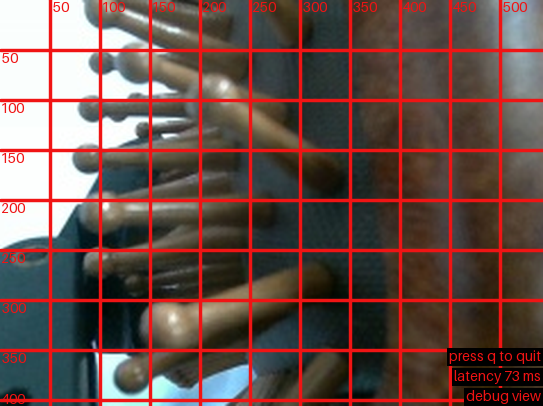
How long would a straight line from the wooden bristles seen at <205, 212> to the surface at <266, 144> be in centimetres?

Around 1.8cm.

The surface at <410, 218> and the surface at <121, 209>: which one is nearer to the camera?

I'd say the surface at <410, 218>.

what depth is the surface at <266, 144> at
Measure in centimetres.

It's about 6.8cm away.

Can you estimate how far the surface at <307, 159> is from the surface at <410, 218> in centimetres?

Around 1.9cm, point to point.

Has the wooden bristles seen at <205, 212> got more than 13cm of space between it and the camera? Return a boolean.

false

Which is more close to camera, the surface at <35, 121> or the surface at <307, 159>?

Closer: the surface at <307, 159>

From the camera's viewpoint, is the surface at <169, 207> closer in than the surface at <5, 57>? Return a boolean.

true

